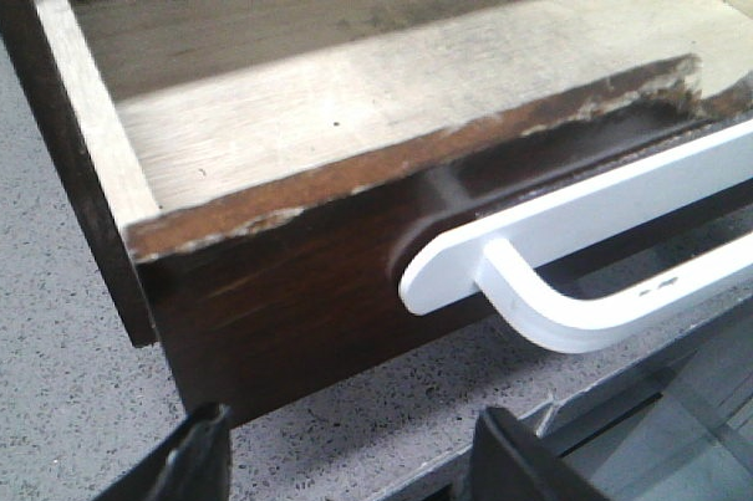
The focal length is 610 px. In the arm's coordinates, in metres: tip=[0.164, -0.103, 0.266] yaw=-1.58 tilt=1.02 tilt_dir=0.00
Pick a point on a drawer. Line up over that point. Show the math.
Drawer: pixel (261, 156)
Spot straight below the gripper: below the image
Error right in the image ≈ -0.039 m
Error up in the image ≈ 0.150 m
Image right, in the arm's axes = (cos(yaw), sin(yaw)) = (cos(-1.58), sin(-1.58)) = (-0.009, -1.000)
Image up, in the arm's axes = (-sin(yaw), cos(yaw)) = (1.000, -0.009)
Move = error right * image right + error up * image up = -0.039 * (-0.009, -1.000) + 0.150 * (1.000, -0.009) = (0.150, 0.038) m
Target = tip + move = (0.164, -0.103) + (0.150, 0.038) = (0.314, -0.065) m
Length of the move = sqrt(0.150^2 + 0.038^2) = 0.155 m
Lined up before the move (within 0.02 m)? 0.155 >= 0.02, so no
